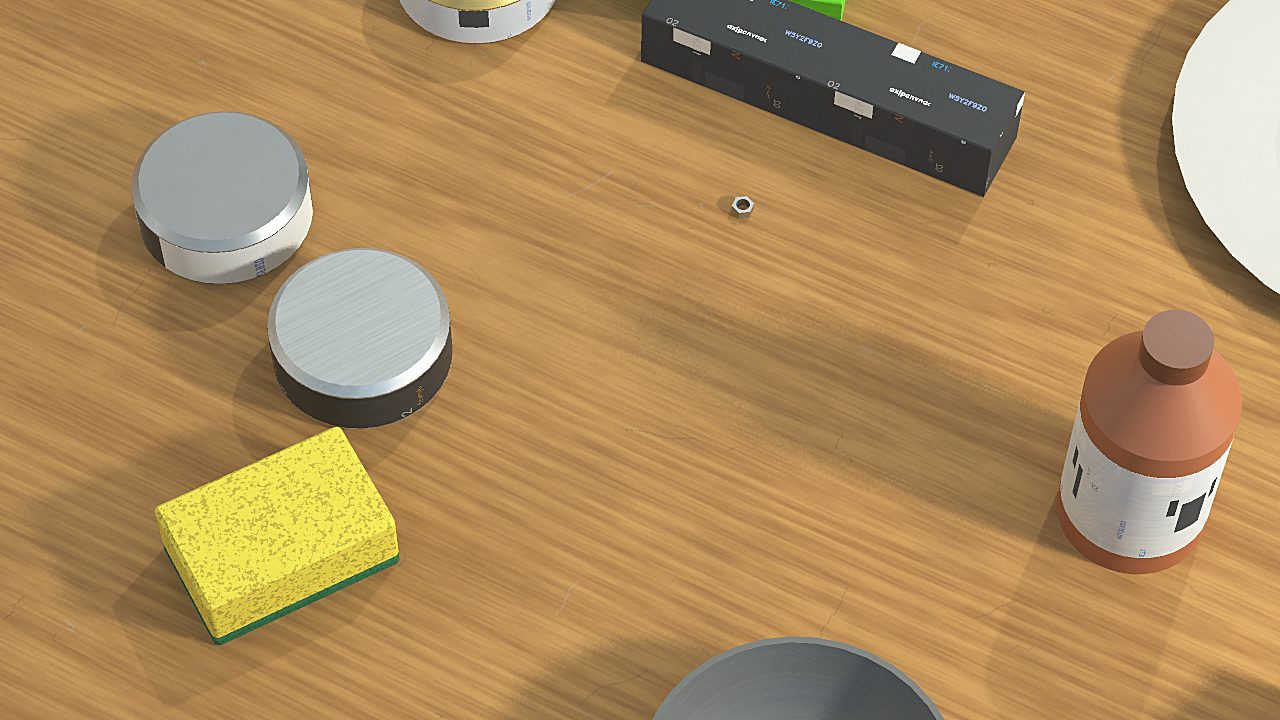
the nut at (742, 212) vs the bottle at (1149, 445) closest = the bottle
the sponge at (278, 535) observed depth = 1.30 meters
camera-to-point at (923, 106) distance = 1.44 meters
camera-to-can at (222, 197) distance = 1.41 meters
